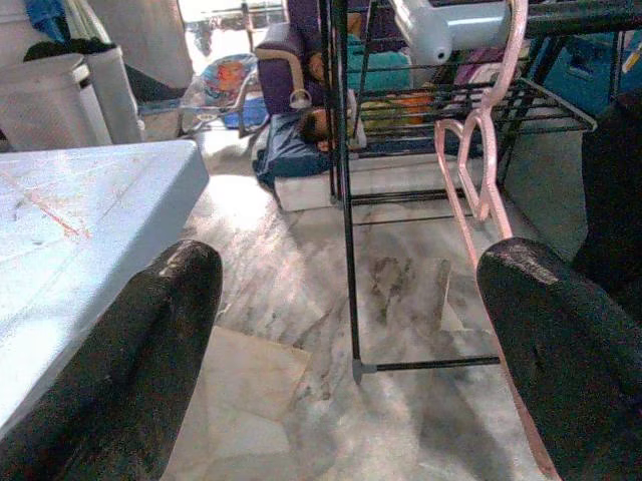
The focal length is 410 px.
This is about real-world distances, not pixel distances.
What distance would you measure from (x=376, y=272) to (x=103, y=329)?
49.26 inches

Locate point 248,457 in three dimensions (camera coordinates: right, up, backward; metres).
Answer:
(-0.161, -0.456, -0.848)

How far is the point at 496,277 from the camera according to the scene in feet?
0.309

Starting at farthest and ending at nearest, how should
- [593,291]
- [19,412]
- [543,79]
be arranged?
1. [543,79]
2. [19,412]
3. [593,291]

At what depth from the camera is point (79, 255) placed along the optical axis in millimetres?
263

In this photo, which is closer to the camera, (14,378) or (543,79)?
(14,378)

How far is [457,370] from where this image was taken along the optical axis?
38.99 inches

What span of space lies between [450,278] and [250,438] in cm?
73.3

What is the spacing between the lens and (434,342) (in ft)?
3.487

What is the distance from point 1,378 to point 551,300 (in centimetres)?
22.6

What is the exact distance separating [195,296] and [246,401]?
3.143 feet

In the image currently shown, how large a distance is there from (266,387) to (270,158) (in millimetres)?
889

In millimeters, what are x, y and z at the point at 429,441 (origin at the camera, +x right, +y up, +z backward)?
(217, -424, -851)

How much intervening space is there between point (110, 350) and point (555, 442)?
0.077 meters

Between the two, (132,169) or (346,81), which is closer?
(132,169)

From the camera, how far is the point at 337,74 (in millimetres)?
804

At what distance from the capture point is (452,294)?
1.202 metres

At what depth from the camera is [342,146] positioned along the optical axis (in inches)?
33.32

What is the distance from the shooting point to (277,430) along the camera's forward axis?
0.892 metres

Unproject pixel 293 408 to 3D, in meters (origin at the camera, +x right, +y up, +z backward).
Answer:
(-0.074, -0.388, -0.932)

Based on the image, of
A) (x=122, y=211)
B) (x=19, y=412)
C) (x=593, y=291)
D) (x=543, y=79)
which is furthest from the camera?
(x=543, y=79)

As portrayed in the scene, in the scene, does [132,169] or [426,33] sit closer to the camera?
[426,33]

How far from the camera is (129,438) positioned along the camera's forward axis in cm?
6.2
